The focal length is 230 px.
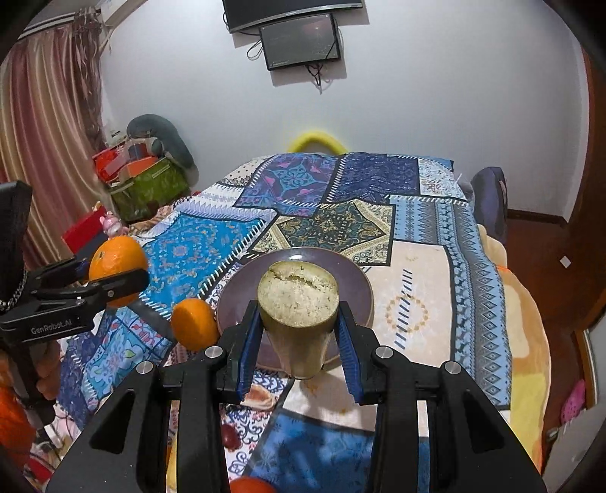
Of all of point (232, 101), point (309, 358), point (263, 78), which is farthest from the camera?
point (232, 101)

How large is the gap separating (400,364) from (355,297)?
0.212 metres

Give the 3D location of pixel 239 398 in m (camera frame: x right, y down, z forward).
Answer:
(-0.018, 0.048, 0.064)

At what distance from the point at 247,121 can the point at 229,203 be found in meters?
0.993

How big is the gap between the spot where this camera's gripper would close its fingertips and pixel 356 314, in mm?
147

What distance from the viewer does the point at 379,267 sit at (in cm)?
31.7

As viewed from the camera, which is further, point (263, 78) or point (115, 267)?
point (263, 78)

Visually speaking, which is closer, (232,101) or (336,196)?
(336,196)

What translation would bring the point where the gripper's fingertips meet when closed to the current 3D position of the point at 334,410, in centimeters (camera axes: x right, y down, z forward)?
(3.6, 11.7, 5.8)

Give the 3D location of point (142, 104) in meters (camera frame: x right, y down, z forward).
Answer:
(-1.175, -1.117, 1.237)

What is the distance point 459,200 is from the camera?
394 mm

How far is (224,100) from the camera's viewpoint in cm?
117.9

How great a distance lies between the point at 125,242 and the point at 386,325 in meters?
0.279

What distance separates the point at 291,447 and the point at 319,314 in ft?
0.562

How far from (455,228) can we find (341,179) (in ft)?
0.960

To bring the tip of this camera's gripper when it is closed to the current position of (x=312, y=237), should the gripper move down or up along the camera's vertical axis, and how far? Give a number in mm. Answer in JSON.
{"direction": "up", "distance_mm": 60}

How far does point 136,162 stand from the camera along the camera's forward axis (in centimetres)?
117.2

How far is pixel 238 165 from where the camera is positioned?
1471mm

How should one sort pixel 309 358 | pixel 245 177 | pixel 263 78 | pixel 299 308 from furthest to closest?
pixel 263 78, pixel 245 177, pixel 309 358, pixel 299 308

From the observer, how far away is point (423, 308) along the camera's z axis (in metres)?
0.252

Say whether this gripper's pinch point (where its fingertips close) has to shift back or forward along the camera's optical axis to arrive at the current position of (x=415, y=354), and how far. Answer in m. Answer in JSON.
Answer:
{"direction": "forward", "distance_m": 0.084}

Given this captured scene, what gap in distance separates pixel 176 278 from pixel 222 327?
0.167 meters

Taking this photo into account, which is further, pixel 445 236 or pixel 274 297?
pixel 445 236

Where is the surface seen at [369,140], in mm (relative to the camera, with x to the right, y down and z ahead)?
(415, -621, 1172)

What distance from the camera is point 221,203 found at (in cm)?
54.7

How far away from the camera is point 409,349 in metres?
0.220

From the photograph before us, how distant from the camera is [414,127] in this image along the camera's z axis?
1.039 m
